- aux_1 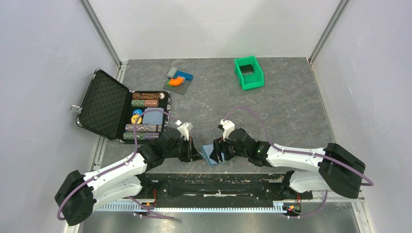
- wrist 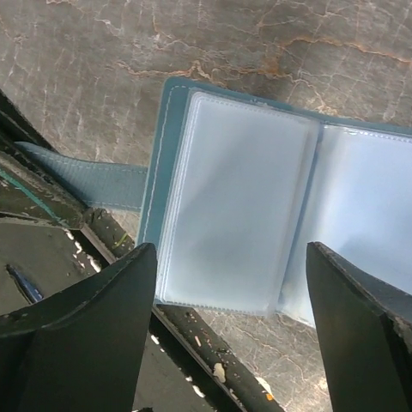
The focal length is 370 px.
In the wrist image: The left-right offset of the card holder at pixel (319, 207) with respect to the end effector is 41 mm to the right.
